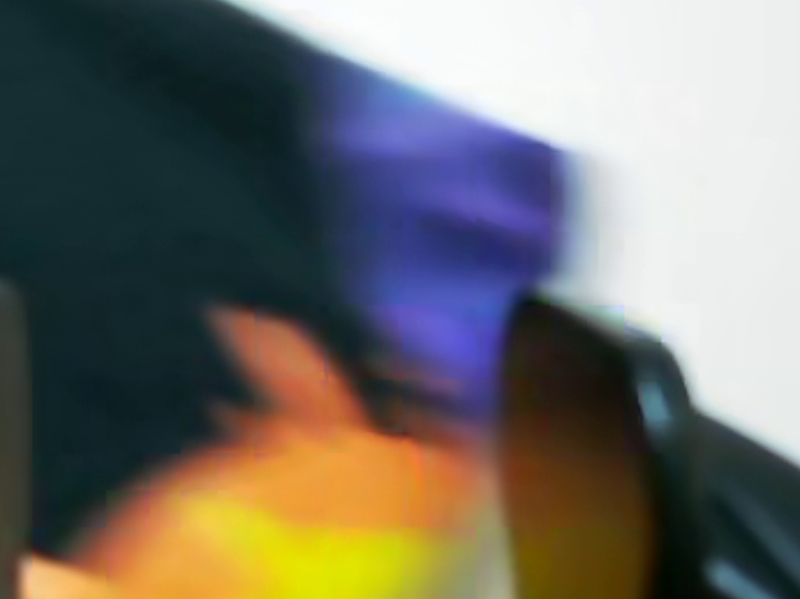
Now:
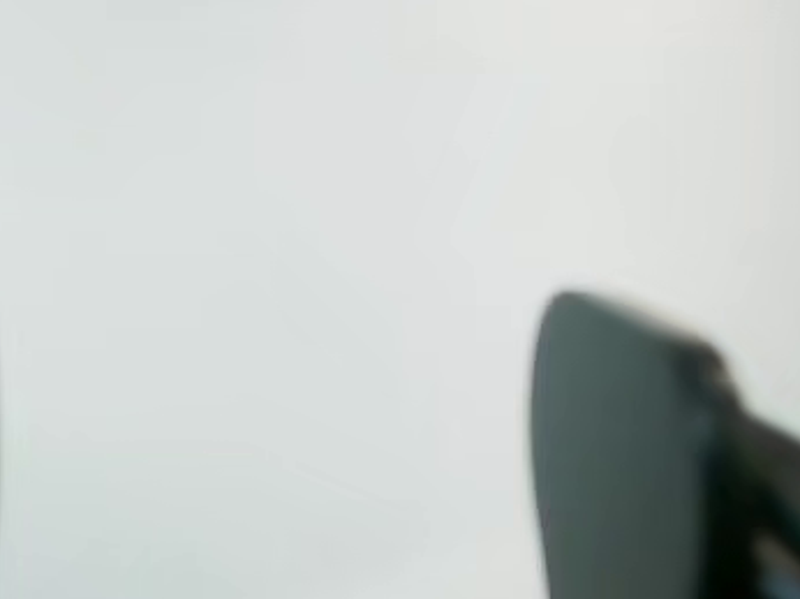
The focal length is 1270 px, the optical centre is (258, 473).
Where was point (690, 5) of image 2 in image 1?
out of view
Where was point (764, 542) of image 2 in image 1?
on the gripper
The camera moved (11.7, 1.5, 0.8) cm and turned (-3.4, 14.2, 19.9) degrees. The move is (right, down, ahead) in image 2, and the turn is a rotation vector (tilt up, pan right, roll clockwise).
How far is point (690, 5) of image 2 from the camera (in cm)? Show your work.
In image 1: out of view, so can't triangulate
Depth by eye ≈ 27.3 cm
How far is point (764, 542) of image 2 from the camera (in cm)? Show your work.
In image 1: it moves with the camera, so can't triangulate
Depth by eye ≈ 8.2 cm
